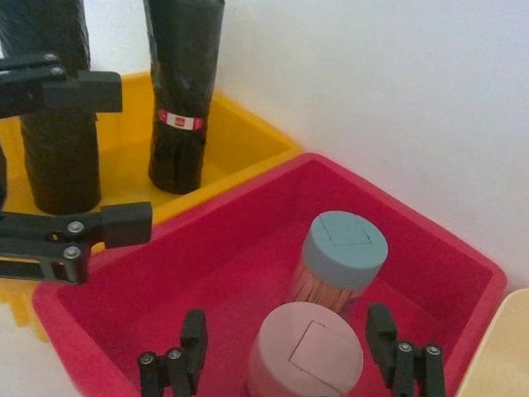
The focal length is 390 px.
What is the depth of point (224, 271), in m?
0.283
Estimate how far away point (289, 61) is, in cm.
31.1
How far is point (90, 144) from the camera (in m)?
0.272
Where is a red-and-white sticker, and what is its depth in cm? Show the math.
Position in the image: (181, 122)
Opposite edges: (159, 116), (202, 126)
Apparent size = √((202 - 159)² + (126 - 116)²) = 44 px
Physical size ≈ 3.0 cm
Distance = focal length × physical size / apparent size = 390 × 3.0 / 44 = 26.6 cm
